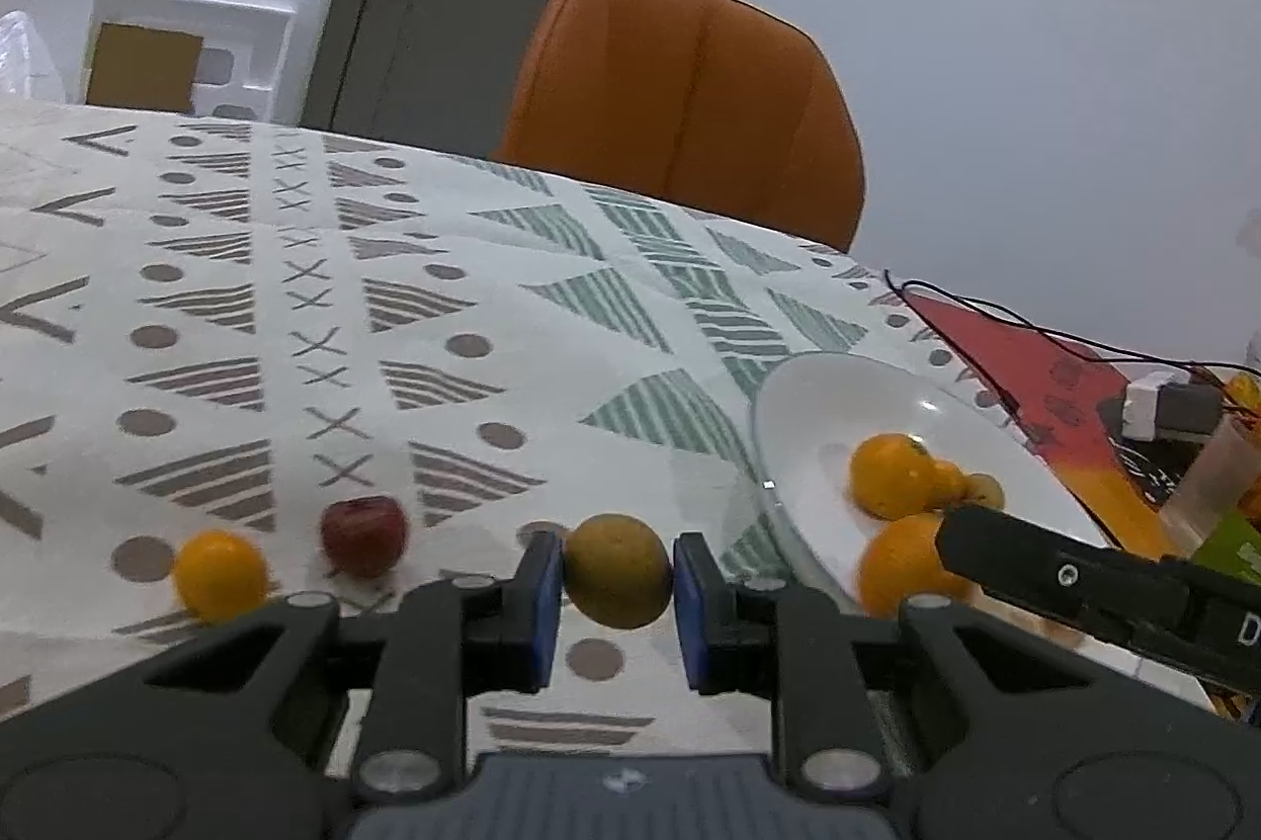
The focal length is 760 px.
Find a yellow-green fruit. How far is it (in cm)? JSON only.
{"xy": [615, 562], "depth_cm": 13.4}
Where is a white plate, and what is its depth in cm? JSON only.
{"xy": [818, 406], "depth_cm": 32.8}
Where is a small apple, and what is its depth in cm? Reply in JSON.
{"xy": [362, 534], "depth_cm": 19.1}
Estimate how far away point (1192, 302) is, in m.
0.729
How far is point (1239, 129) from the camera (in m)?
0.659
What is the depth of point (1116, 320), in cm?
83.3
